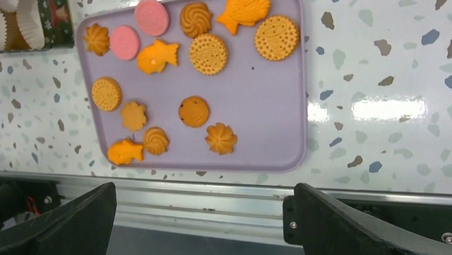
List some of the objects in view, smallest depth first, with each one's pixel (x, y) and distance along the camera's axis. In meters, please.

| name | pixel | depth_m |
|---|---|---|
| orange swirl cookie | [276, 38] | 0.336 |
| orange swirl cookie | [195, 18] | 0.358 |
| orange swirl cookie | [208, 53] | 0.365 |
| orange fish-shaped cookie | [154, 57] | 0.393 |
| orange flower-shaped cookie | [221, 139] | 0.403 |
| round orange cookie | [194, 111] | 0.405 |
| pink round cookie | [125, 42] | 0.406 |
| orange swirl cookie | [96, 37] | 0.416 |
| orange flower-shaped cookie | [133, 114] | 0.433 |
| orange swirl cookie | [156, 142] | 0.437 |
| round orange cookie | [106, 92] | 0.439 |
| orange fish-shaped cookie | [123, 152] | 0.460 |

